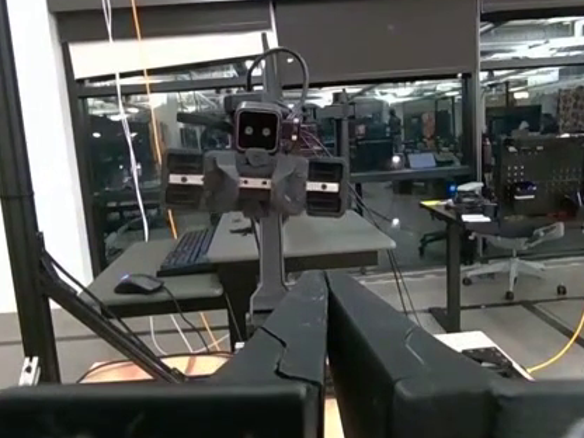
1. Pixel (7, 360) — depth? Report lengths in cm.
I'd estimate 277.9 cm.
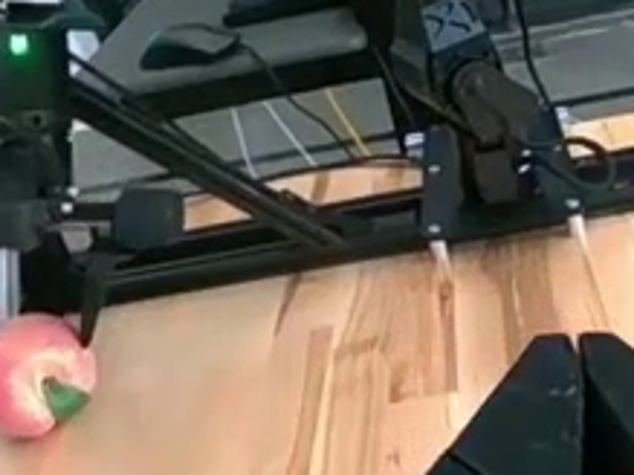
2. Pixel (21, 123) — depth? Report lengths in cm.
I'd estimate 56.3 cm.
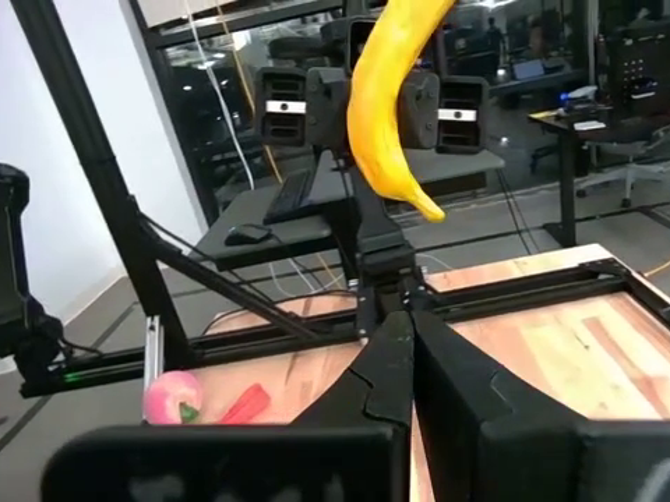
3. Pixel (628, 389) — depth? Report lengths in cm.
I'd estimate 48.9 cm.
